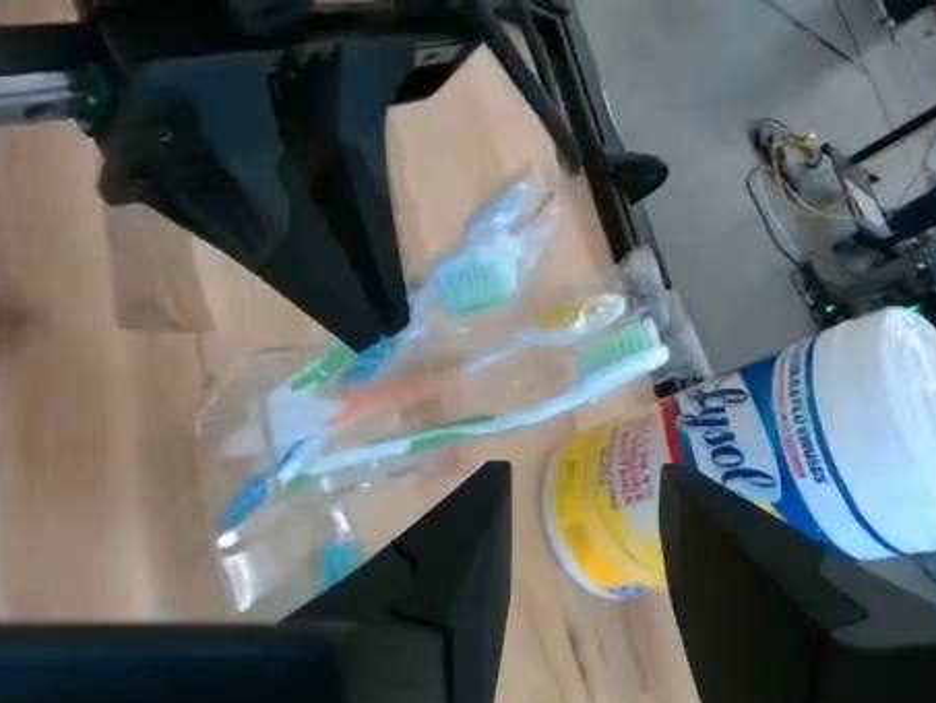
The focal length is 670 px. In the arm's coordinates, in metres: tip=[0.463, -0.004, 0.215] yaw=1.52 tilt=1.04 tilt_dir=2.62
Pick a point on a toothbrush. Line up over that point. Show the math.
Toothbrush: at (631, 352)
Where the gripper would land: (198, 638)
Offset right in the picture ≈ 0.065 m
Offset up in the picture ≈ 0.073 m
Picture right, in the arm's axes = (cos(yaw), sin(yaw)) = (cos(1.52), sin(1.52)) = (0.051, 0.999)
Picture up, in the arm's axes = (-sin(yaw), cos(yaw)) = (-0.999, 0.051)
Move = offset right × picture right + offset up × picture up = 0.065 × (0.051, 0.999) + 0.073 × (-0.999, 0.051) = (-0.070, 0.069) m
Target = tip + move = (0.463, -0.004) + (-0.070, 0.069) = (0.393, 0.065) m
Length of the move = √((-0.070)² + 0.069²) = 0.098 m
Lined up already (within 0.02 m)? 0.098 ≥ 0.02, so no
